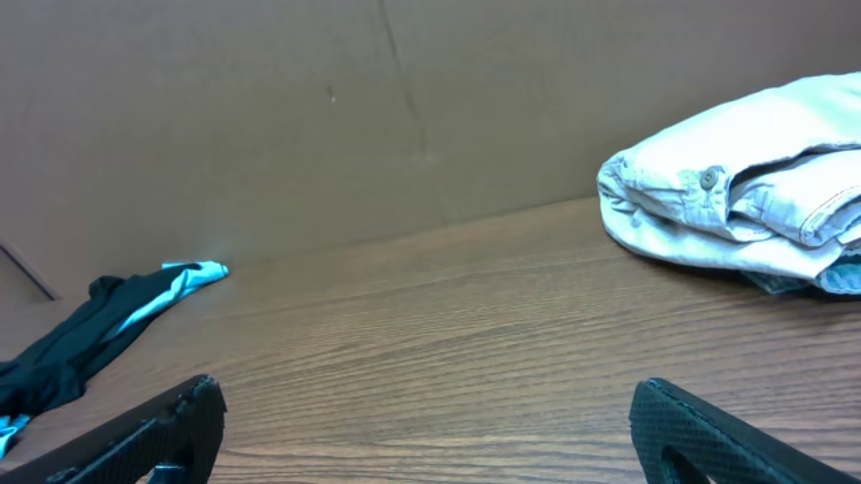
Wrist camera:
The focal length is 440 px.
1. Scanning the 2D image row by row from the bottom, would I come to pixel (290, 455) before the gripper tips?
Yes.
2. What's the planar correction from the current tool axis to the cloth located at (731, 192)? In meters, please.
Shift 0.239 m right and 0.037 m down.
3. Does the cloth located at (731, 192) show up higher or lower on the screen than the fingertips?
The cloth located at (731, 192) is higher in the camera image.
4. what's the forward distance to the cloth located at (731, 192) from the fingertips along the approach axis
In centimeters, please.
25.7 cm or so.
